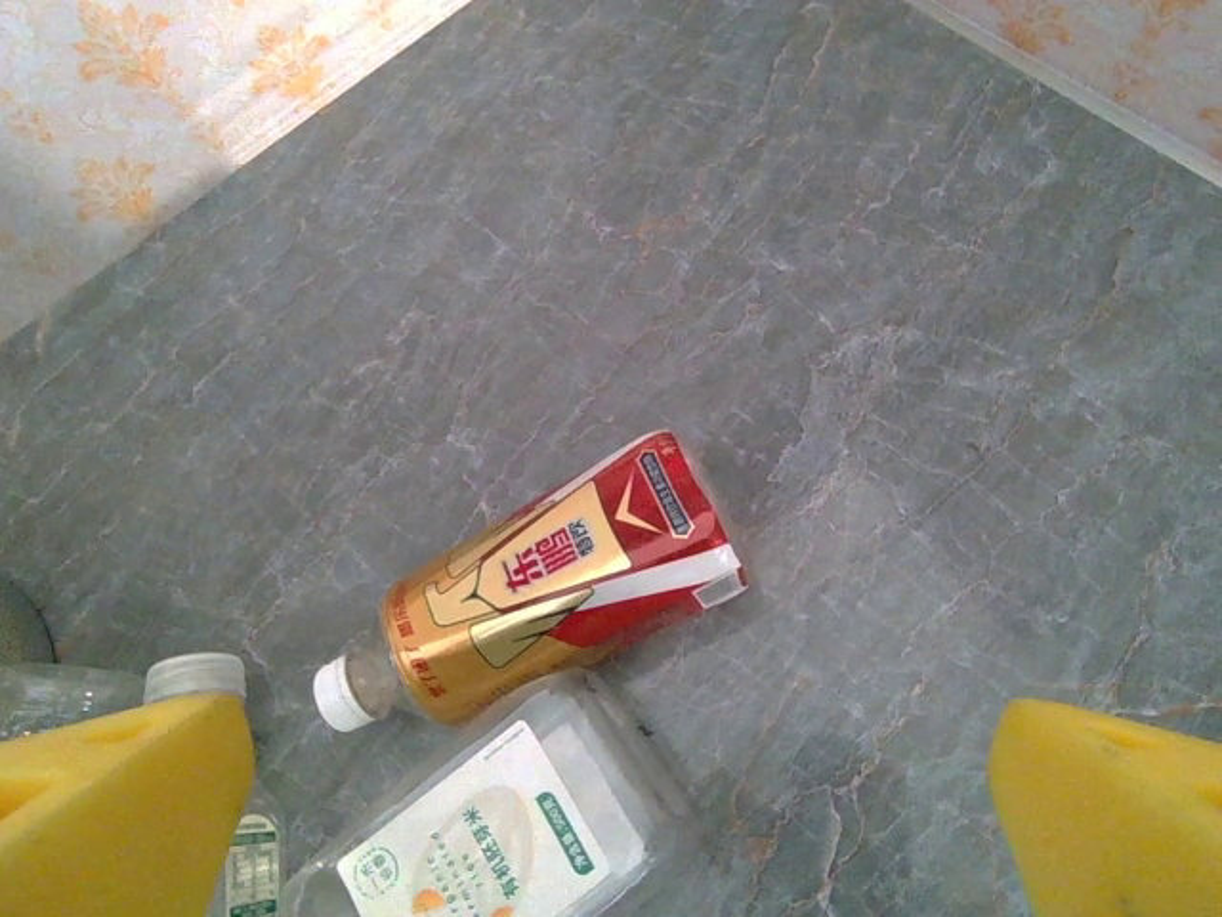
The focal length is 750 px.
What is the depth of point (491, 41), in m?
0.508
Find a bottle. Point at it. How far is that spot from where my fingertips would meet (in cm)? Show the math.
Where the fingertips would meet: pixel (621, 733), depth ≈ 9.3 cm
Bottle: pixel (617, 554), depth ≈ 27.5 cm
Ahead = object depth - fingertip depth = 27.5 - 9.3 = 18.2 cm
Right of the fingertips ≈ -0.1 cm
Down from the fingertips ≈ 0.3 cm
Distance = √(ahead² + right² + down²) = √(18.2² + (-0.1)² + 0.3²) = 18.2 cm
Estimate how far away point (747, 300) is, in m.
0.379
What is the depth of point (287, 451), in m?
0.416
